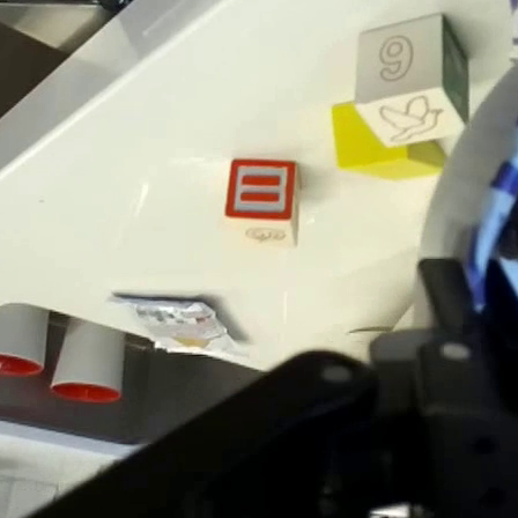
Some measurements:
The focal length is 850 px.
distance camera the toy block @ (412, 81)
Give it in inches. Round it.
Depth: 11 in.
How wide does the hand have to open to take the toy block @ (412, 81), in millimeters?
About 39 mm across.
